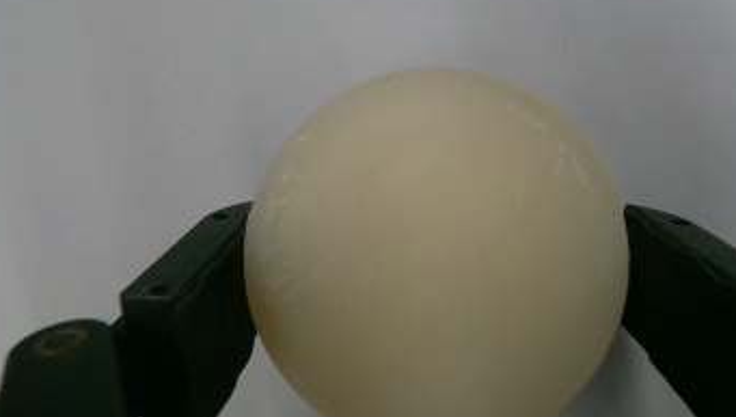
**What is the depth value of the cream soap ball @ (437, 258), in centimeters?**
6.4 cm.

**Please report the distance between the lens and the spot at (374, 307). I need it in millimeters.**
I'd say 65 mm.

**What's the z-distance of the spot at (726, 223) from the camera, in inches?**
Close to 4.0 in.

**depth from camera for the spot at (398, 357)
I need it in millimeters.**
Looks like 65 mm.

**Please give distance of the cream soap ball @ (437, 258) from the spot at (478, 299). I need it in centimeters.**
Looks like 0.8 cm.

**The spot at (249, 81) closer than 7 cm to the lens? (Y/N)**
N

